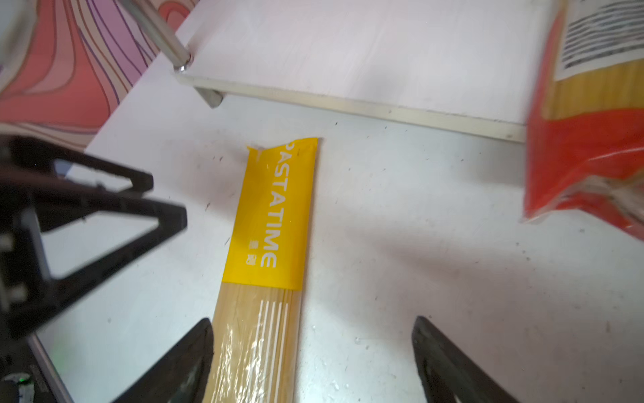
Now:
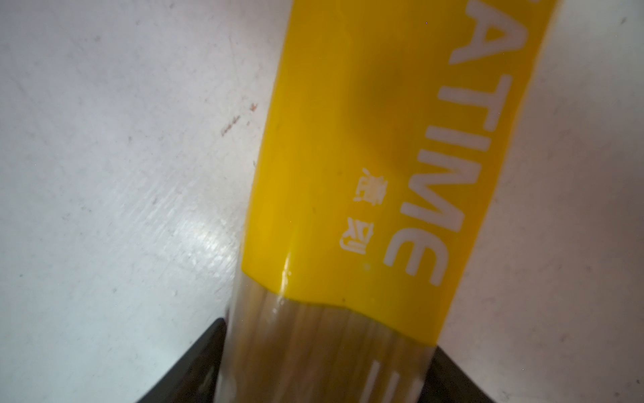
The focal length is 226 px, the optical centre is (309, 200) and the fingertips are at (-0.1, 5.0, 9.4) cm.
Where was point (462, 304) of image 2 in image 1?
[321, 290]
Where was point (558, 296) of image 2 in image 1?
[364, 276]
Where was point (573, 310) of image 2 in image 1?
[374, 282]
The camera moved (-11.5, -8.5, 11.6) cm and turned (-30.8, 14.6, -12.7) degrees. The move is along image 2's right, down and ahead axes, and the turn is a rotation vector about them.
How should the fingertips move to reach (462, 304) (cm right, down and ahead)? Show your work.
Same point in image 1: (321, 290)
Lens distortion: small
Corrected for the turn = (321, 290) rotated by (30.8, -14.6, 12.7) degrees = (257, 159)
Shift in x = 257 - 462 = -205 px
Pixels from centre = 257 - 309 = -52 px
Depth = (focal length * move right - pixels from centre * move ahead) / shift = (226 * (-11.5) - (-52) * 11.6) / (-205) = (-2599 - (-603.2)) / (-205) = -1995.8 / (-205) = 9.7 cm
Right of the camera ≈ 6.7 cm
Down from the camera ≈ 4.2 cm
Offset = (right, down, depth) - fingertips = (6.7, 4.2, 9.7) - (-0.1, 5.0, 9.4) = (6.8, -0.8, 0.3) cm
Is that point where the fingertips would close? no
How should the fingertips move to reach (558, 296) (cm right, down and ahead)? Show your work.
Same point in image 1: (364, 276)
Lens distortion: small
Corrected for the turn = (364, 276) rotated by (30.8, -14.6, 12.7) degrees = (300, 154)
Shift in x = 300 - 558 = -258 px
Pixels from centre = 300 - 309 = -9 px
Depth = (focal length * move right - pixels from centre * move ahead) / shift = (226 * (-11.5) - (-9) * 11.6) / (-258) = (-2599 - (-104.4)) / (-258) = -2494.6 / (-258) = 9.7 cm
Right of the camera ≈ 10.8 cm
Down from the camera ≈ 3.9 cm
Offset = (right, down, depth) - fingertips = (10.8, 3.9, 9.7) - (-0.1, 5.0, 9.4) = (10.9, -1.1, 0.3) cm
Is that point where the fingertips would close? no
